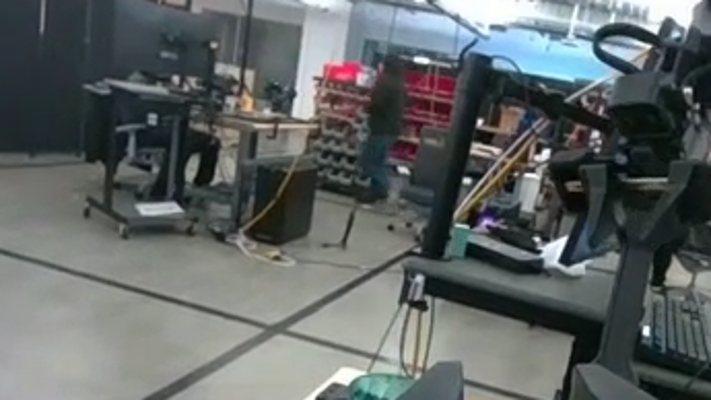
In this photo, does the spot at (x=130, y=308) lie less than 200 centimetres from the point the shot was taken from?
no
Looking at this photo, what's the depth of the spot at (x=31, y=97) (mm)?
5349 millimetres
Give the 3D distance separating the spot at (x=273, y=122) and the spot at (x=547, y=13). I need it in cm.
221.9 centimetres
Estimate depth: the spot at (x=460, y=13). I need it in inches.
207.5 inches
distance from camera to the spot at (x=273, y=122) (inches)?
182.6 inches
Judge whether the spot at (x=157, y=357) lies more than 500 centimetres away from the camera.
no
